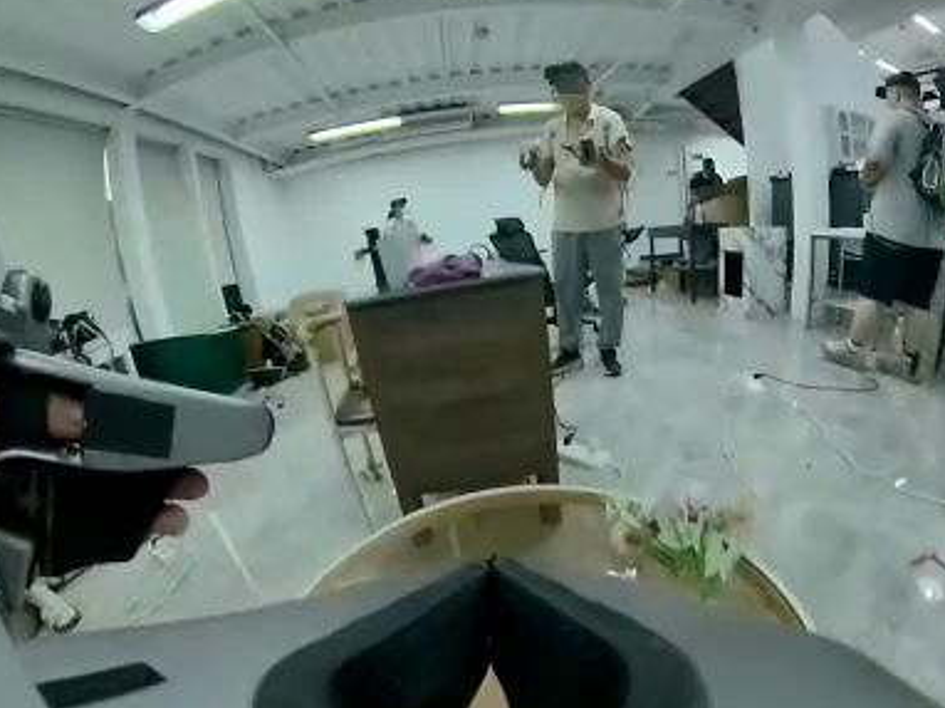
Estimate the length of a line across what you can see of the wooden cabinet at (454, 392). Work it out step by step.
Real size ≈ 45.3 cm
Opposite edges: (373, 408), (550, 374)
Apparent size = √((550 - 373)² + (408 - 374)²) = 180 px
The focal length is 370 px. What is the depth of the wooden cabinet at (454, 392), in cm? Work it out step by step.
Distance = focal length × real size / apparent size = 370 × 45.3 / 180 = 93.1 cm
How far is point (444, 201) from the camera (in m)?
5.08
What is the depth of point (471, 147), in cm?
484.5
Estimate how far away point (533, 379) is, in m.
0.94
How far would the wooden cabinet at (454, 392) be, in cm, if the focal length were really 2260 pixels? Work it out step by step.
Distance = focal length × real size / apparent size = 2260 × 45.3 / 180 = 568.8 cm
